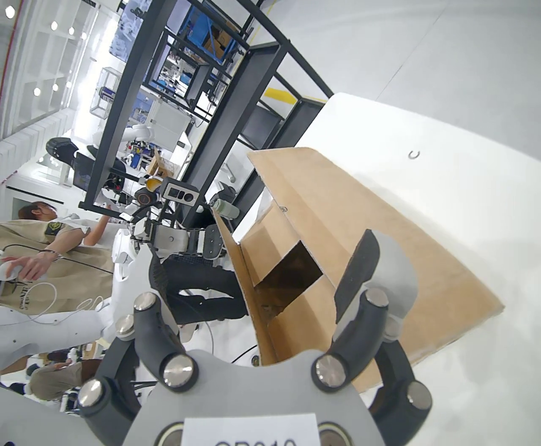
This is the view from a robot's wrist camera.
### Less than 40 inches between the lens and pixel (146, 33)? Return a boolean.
True

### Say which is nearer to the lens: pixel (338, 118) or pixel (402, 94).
Pixel (338, 118)

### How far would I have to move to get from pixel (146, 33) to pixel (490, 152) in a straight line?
30.6 inches

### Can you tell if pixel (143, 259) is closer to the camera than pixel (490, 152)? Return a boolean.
True

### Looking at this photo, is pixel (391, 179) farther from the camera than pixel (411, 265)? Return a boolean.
True

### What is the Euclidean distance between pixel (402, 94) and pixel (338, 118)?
33.9 inches

